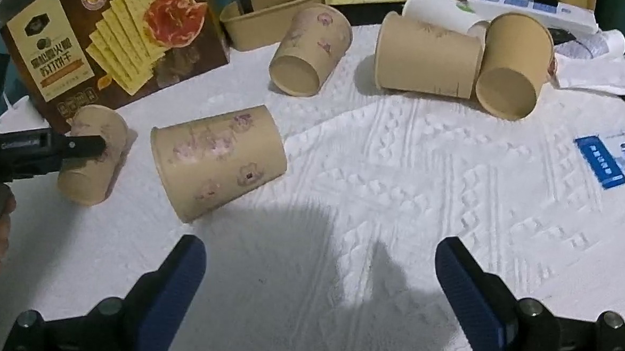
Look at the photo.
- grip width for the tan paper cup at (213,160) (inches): 2
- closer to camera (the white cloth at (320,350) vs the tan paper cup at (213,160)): white cloth
